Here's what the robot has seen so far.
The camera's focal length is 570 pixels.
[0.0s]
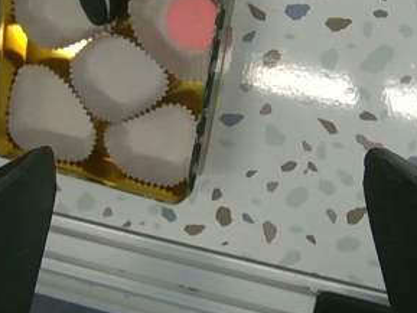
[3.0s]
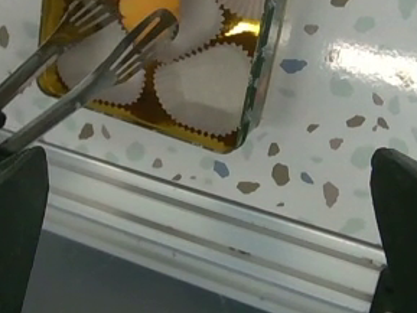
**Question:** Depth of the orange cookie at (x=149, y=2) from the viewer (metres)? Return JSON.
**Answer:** {"value_m": 0.410}

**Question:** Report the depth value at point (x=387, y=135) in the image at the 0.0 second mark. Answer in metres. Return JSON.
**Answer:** {"value_m": 0.441}

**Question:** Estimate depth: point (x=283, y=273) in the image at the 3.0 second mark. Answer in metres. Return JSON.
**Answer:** {"value_m": 0.481}

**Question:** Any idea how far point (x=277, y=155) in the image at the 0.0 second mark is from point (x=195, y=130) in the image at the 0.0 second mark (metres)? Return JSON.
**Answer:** {"value_m": 0.073}

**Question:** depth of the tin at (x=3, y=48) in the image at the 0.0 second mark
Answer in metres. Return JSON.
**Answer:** {"value_m": 0.446}

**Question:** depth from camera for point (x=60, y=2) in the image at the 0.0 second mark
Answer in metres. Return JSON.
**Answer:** {"value_m": 0.451}

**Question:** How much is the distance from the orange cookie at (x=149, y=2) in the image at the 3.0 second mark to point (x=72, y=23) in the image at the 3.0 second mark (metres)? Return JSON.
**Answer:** {"value_m": 0.058}

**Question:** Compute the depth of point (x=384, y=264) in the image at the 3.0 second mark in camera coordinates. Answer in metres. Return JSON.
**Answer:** {"value_m": 0.445}

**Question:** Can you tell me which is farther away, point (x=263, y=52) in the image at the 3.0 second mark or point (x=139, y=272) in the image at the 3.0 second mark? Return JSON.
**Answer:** {"value": "point (x=139, y=272) in the image at the 3.0 second mark"}

